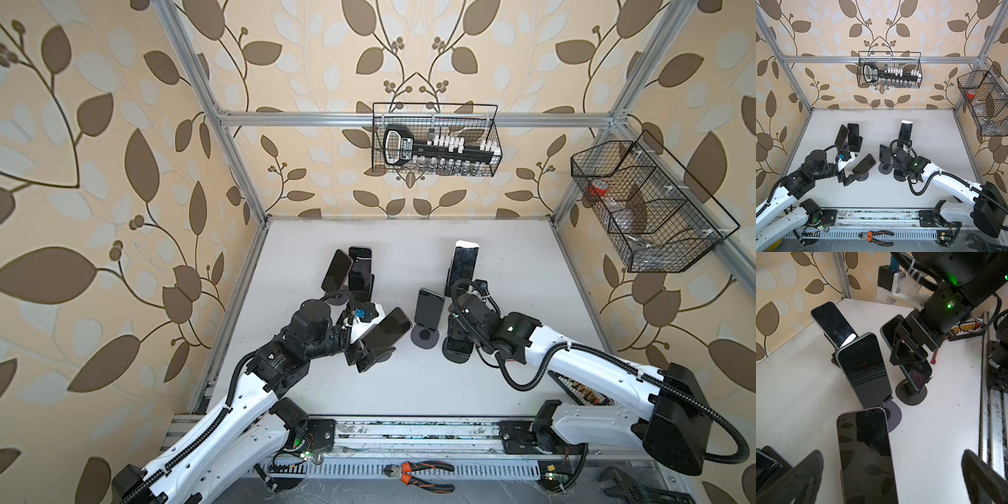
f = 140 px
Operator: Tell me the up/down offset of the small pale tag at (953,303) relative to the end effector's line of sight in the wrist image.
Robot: 8.5 centimetres up
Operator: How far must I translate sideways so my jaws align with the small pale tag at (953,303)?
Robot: 8.4 centimetres to the right
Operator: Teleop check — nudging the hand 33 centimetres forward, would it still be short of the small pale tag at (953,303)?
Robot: no
